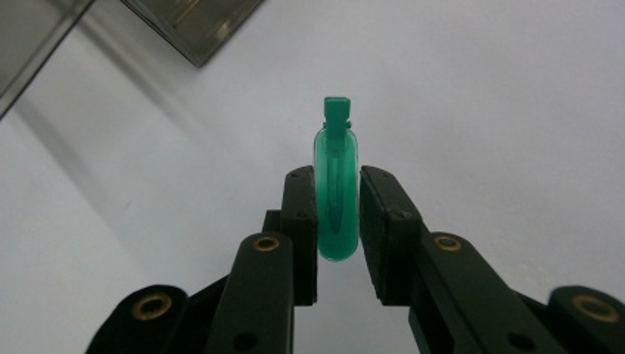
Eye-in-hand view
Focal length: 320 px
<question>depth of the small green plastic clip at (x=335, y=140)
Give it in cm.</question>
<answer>9.5cm or so.</answer>
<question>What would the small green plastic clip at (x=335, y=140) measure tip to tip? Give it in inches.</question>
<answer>1.8in, roughly.</answer>
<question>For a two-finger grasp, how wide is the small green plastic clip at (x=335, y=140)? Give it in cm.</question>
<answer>Maybe 1.2cm.</answer>
